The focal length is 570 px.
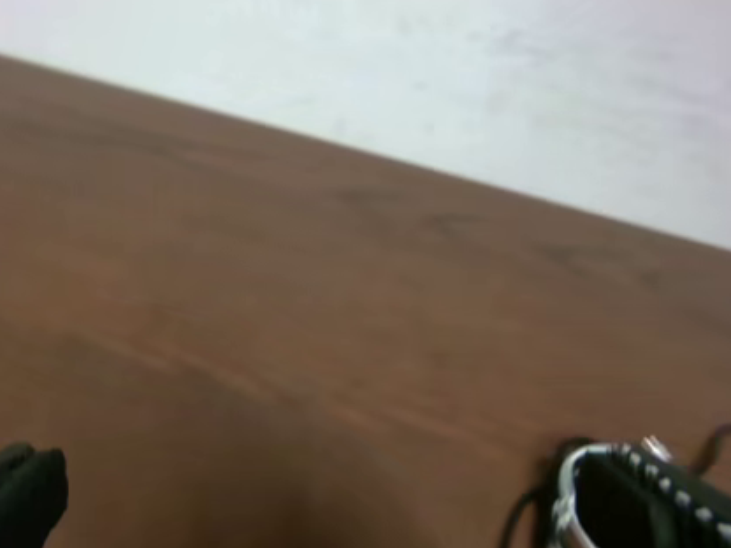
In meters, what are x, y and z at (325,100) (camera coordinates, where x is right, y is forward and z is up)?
(-0.041, 0.587, 0.178)

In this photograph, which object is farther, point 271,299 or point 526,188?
point 526,188

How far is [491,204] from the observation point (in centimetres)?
59.0

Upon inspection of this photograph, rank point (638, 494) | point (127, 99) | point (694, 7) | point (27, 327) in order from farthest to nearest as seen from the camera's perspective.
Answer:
point (127, 99) → point (694, 7) → point (27, 327) → point (638, 494)

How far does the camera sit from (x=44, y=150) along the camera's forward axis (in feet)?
1.572

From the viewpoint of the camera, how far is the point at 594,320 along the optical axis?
0.479 metres

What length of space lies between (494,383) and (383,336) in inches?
3.20

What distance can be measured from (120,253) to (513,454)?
11.80 inches

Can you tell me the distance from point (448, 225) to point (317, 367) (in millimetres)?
227

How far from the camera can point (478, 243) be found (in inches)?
20.78

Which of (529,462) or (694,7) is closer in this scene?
(529,462)

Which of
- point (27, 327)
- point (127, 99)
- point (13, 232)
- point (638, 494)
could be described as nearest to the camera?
point (638, 494)

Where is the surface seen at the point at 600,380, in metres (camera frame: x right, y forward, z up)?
(0.169, 0.423, -0.077)

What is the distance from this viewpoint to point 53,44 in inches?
22.95

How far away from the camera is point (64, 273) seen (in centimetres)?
37.5

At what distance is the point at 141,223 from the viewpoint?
0.434 meters

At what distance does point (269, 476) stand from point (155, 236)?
0.216 metres

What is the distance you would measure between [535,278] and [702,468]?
0.187 meters

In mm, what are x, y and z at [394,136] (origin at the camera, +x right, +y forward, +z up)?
(29, 604, 145)

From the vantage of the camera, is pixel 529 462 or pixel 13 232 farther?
pixel 13 232

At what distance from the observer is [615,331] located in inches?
18.63

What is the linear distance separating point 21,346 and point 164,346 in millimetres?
82

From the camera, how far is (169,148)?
52.7 cm
